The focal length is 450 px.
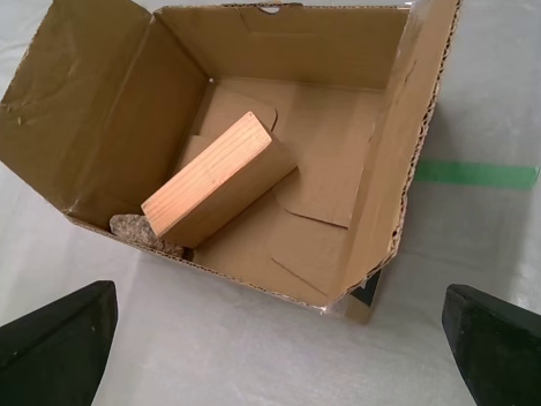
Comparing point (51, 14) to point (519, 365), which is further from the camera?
point (51, 14)

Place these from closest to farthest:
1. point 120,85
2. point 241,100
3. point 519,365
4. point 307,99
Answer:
point 519,365, point 120,85, point 307,99, point 241,100

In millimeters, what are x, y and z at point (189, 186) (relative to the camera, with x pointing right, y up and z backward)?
(-65, 13, -361)

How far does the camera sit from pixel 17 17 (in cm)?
68.5

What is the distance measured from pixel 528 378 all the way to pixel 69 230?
484 mm

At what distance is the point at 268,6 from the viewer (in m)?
0.334

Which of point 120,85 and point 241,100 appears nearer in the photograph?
point 120,85

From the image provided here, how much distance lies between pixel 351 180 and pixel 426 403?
0.173 m

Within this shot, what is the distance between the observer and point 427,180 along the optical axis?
360 millimetres

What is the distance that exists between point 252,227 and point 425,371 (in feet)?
0.582

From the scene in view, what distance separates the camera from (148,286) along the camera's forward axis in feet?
1.378

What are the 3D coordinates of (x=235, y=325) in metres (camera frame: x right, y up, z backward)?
(-0.029, -0.104, -0.375)

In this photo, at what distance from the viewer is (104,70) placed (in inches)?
14.21

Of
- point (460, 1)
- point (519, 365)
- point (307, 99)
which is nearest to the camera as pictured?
point (519, 365)

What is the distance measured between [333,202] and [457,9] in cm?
18.0

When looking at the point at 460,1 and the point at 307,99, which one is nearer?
the point at 460,1

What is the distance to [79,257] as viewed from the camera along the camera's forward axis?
0.465 meters

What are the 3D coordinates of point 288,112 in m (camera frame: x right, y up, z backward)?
(0.017, 0.084, -0.422)

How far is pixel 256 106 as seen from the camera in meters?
0.439

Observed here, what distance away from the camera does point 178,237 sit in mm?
378

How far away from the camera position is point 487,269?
322 millimetres

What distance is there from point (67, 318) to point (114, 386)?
1.194ft

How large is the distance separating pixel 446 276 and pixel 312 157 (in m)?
0.146
